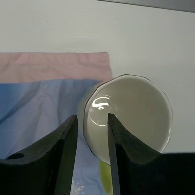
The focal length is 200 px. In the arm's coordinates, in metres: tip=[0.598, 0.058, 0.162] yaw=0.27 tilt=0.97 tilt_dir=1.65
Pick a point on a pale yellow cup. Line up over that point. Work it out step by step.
Pale yellow cup: at (133, 111)
Where the gripper would land: (74, 112)
Gap right in the image ≈ 0.067 m
Gap up in the image ≈ 0.001 m
Image right, in the arm's axes = (cos(yaw), sin(yaw)) = (cos(0.27), sin(0.27)) = (0.964, 0.267)
Image up, in the arm's axes = (-sin(yaw), cos(yaw)) = (-0.267, 0.964)
Move = gap right × image right + gap up × image up = 0.067 × (0.964, 0.267) + 0.001 × (-0.267, 0.964) = (0.064, 0.019) m
New position = tip + move = (0.598, 0.058) + (0.064, 0.019) = (0.662, 0.077) m
Distance to move = √(0.064² + 0.019²) = 0.067 m
Lined up before moving (within 0.02 m)? 0.067 ≥ 0.02, so no
